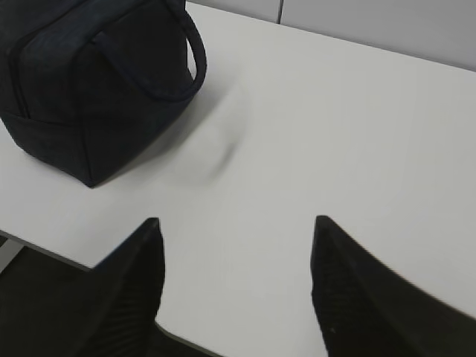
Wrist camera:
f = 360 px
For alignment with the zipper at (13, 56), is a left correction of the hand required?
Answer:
Yes
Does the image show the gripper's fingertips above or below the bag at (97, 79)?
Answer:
In the image, the gripper's fingertips are below the bag at (97, 79).
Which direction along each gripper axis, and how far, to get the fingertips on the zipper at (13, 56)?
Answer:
The hand-frame displacement from the fingertips to the zipper at (13, 56) is 19.5 centimeters to the left, 2.6 centimeters up and 24.7 centimeters forward.
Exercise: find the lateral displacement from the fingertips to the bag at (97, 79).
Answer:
The left/right displacement of the bag at (97, 79) relative to the tool tip is 12.9 centimeters to the left.
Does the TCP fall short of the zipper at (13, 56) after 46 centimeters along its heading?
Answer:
No
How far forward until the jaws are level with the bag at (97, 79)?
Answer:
To be level with the bag at (97, 79), the gripper must still advance 25.8 centimeters.
